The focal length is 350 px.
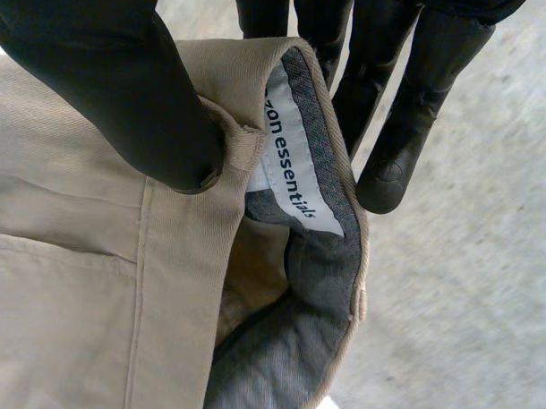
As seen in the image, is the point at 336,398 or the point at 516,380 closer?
the point at 516,380

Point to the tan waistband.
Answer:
(254, 115)

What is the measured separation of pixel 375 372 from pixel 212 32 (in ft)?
2.404

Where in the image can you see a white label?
(291,161)

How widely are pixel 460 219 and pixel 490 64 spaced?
24.8cm

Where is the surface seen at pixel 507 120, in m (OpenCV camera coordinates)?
(0.362, -0.130, 0.541)

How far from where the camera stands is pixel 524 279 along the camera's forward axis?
52.7cm

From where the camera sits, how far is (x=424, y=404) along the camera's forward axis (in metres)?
0.572

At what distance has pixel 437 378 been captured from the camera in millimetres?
566

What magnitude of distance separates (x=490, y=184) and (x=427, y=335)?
260 millimetres

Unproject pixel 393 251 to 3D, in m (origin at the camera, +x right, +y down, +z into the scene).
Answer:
(0.203, 0.080, 0.597)

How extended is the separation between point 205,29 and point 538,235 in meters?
0.721

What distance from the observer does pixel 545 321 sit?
516 millimetres

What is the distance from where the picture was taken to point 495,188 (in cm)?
54.5

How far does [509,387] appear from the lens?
1.738ft

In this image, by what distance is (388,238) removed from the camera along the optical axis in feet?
1.968

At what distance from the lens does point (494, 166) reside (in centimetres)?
54.6
